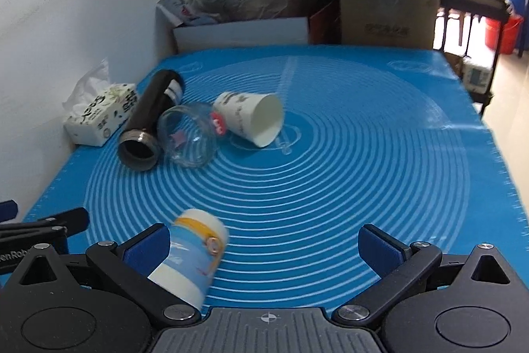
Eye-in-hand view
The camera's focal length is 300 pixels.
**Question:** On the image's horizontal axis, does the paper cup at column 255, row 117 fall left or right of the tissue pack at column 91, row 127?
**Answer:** Right

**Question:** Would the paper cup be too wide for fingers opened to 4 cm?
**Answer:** Yes

